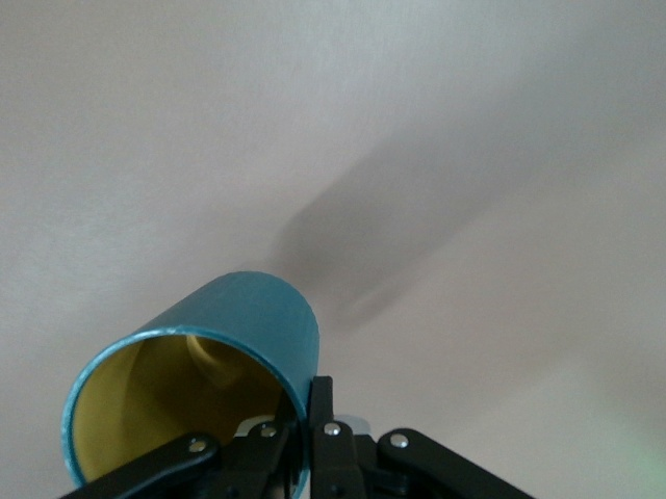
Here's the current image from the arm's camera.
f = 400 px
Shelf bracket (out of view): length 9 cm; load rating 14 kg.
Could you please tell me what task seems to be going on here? The gripper seems to be grasping or handling a hollow, cup-like object over a plain surface.
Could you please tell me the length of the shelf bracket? 9 cm
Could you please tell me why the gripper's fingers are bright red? The gripper's fingers are actually black, with silver-coloured screws.
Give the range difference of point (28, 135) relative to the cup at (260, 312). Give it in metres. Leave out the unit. 0.095
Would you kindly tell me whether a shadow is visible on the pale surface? Yes, a soft shadow is visible on the surface.
